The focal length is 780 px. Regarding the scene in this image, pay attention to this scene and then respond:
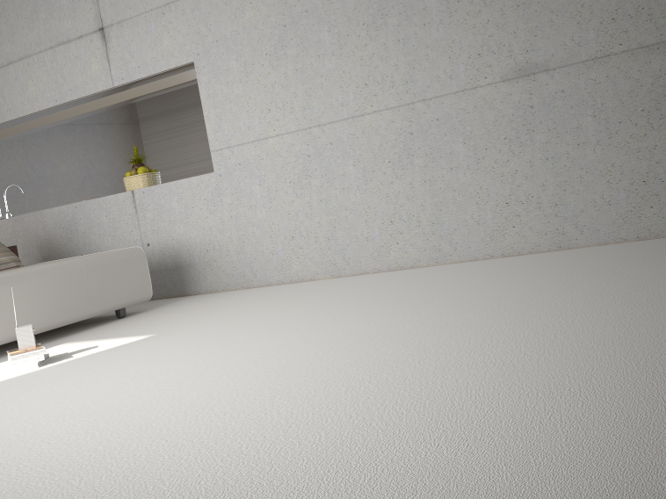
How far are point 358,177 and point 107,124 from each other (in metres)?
6.79

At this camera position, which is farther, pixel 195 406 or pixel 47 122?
pixel 47 122

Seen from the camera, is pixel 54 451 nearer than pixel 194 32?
Yes

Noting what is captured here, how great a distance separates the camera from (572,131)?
16.7 ft

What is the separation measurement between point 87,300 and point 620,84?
3.91 meters

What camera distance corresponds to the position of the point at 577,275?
13.4ft

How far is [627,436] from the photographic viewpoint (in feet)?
5.77

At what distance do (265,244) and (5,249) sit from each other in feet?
7.22

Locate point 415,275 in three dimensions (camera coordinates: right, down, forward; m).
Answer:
(0.55, 0.17, 5.32)

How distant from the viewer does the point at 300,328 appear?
4.00 meters

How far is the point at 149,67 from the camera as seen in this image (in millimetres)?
6653

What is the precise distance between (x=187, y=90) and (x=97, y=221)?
4836mm

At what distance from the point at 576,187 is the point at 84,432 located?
3.63 metres

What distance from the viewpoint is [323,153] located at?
5969mm

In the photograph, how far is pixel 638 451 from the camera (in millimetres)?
1662

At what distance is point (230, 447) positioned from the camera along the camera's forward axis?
7.17 ft

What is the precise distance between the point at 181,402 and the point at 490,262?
297cm

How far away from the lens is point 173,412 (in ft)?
8.87

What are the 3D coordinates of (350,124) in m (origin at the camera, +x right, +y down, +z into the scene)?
(0.13, -0.95, 5.82)

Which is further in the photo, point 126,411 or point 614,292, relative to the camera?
point 614,292

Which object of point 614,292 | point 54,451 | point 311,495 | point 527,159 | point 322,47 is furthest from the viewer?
point 322,47

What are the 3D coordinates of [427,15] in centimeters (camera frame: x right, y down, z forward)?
(67, -165, 542)

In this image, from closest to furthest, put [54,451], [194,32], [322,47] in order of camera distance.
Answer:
[54,451], [322,47], [194,32]
